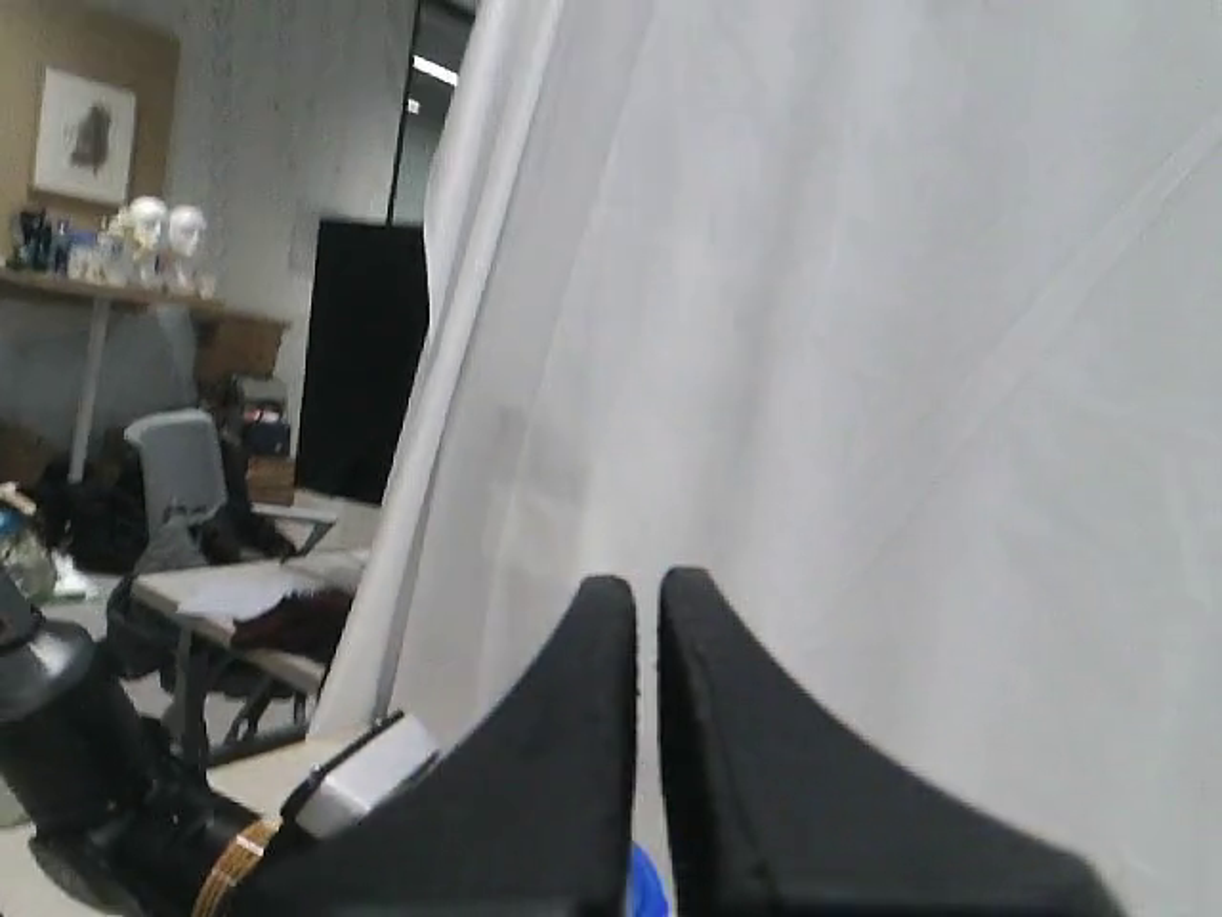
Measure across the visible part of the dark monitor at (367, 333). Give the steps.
Real size ≈ 56.6 cm
Opposite edges: (351, 499), (378, 224)
Size in pixels = √((378 − 351)² + (499 − 224)²) = 276 px
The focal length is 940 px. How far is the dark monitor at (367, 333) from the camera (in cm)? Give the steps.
Distance from the camera = focal length × real size / size in pixels = 940 × 56.6 / 276 = 192.8 cm
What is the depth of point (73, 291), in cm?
344.9
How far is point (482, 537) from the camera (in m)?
0.892
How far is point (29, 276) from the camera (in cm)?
333.8
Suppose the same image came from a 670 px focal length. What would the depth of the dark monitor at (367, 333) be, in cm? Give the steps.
Distance from the camera = focal length × real size / size in pixels = 670 × 56.6 / 276 = 137.4 cm
